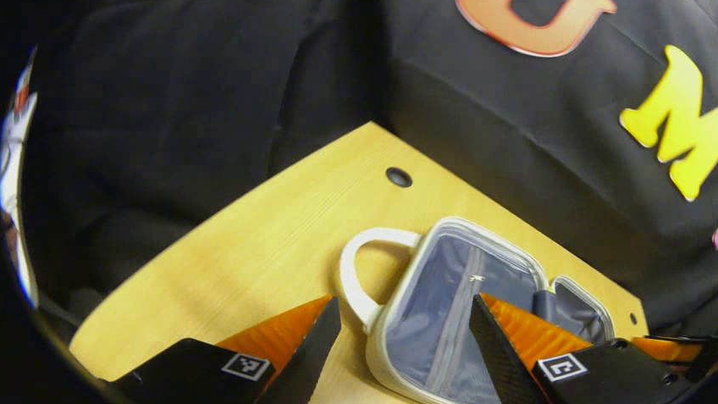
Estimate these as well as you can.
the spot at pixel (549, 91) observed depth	39.0 cm
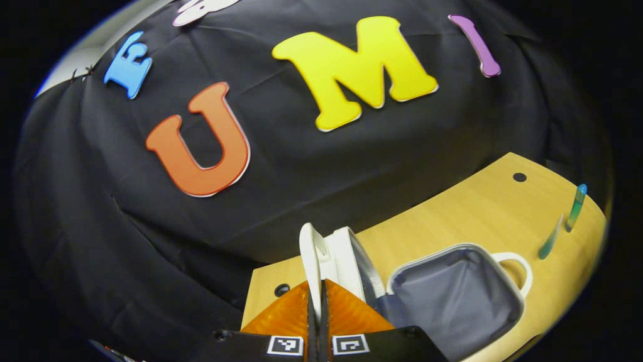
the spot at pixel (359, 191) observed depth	51.4 cm
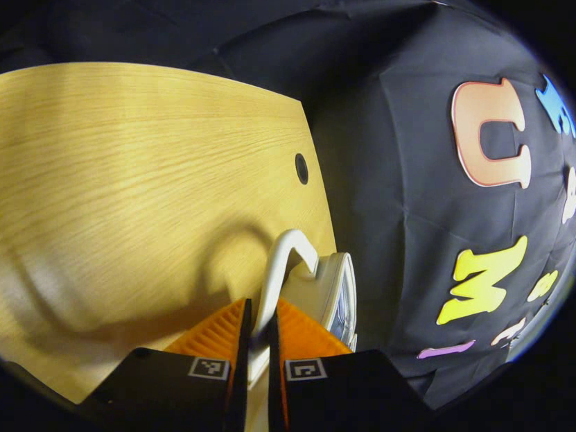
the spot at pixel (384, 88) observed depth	36.8 cm
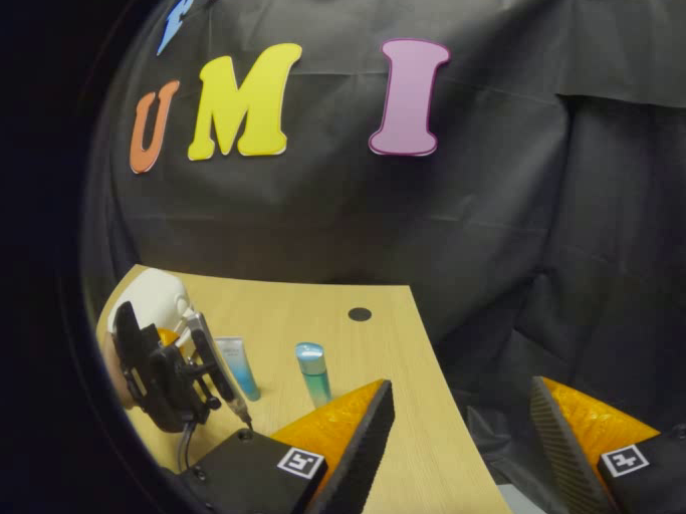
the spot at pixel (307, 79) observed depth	60.0 cm
